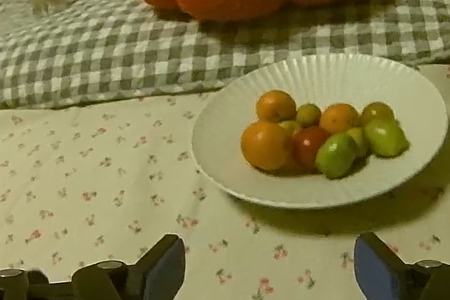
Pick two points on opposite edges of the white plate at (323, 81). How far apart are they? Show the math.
Real size ≈ 21.0 cm
Edges: (192, 141), (447, 122)
Apparent size = √((447 − 192)² + (141 − 122)²) = 256 px
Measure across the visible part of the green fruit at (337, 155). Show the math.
Real size ≈ 3.4 cm
Edges: (321, 172), (353, 140)
Apparent size = √((353 − 321)² + (172 − 140)²) = 45 px
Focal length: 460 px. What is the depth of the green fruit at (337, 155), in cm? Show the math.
Distance = focal length × real size ÷ apparent size = 460 × 3.4 ÷ 45 = 34.8 cm
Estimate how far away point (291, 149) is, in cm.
37.0
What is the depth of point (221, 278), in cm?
31.3
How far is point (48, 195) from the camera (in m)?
0.42
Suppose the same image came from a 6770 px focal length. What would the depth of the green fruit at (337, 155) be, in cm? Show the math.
Distance = focal length × real size ÷ apparent size = 6770 × 3.4 ÷ 45 = 511.5 cm
